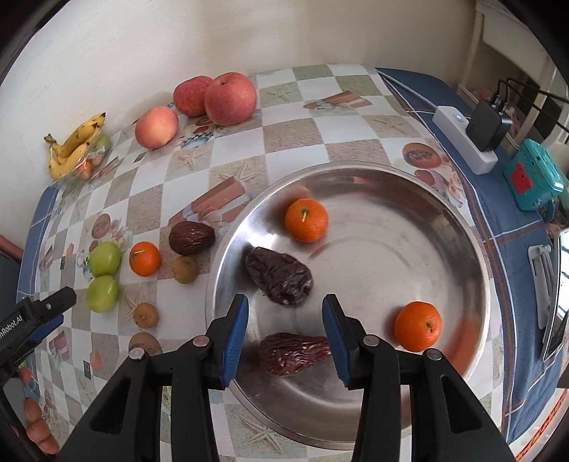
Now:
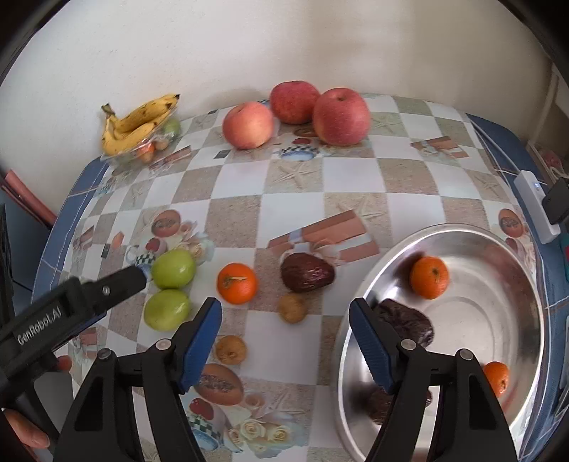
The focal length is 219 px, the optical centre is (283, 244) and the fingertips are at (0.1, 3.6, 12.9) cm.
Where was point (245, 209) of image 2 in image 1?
[152, 198]
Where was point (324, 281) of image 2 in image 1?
[206, 242]
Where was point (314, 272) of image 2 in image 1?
[190, 234]
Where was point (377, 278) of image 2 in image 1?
[242, 229]
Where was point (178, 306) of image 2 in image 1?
[108, 287]
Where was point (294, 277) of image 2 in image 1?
[176, 242]
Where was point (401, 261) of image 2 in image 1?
[270, 209]
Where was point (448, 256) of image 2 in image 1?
[335, 197]
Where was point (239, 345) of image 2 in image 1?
[148, 309]
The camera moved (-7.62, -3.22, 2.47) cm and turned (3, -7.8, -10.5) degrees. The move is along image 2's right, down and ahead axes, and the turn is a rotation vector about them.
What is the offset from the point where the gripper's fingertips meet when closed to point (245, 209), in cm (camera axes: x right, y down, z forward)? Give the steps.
Same point in image 1: (152, 198)
Lens distortion: too large to triangulate
Estimated depth ≈ 22.7 cm
Right of the camera = (x - centre x) × depth / focal length = (245 - 283) × 22.7 / 219 = -3.9 cm
Down from the camera = (y - centre y) × depth / focal length = (209 - 244) × 22.7 / 219 = -3.6 cm
From the fingertips = (right, down, depth) - fingertips = (-3.9, -3.6, 22.7) - (0.1, 3.6, 12.9) = (-4.0, -7.2, 9.8) cm
Between the fingers? no
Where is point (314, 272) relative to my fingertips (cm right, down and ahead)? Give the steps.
Same point in image 1: (190, 234)
Lens distortion: too large to triangulate
Estimated depth ≈ 16.1 cm
Right of the camera = (x - centre x) × depth / focal length = (314 - 283) × 16.1 / 219 = 2.3 cm
Down from the camera = (y - centre y) × depth / focal length = (272 - 244) × 16.1 / 219 = 2.1 cm
From the fingertips = (right, down, depth) - fingertips = (2.3, 2.1, 16.1) - (0.1, 3.6, 12.9) = (2.2, -1.5, 3.2) cm
Between the fingers? no
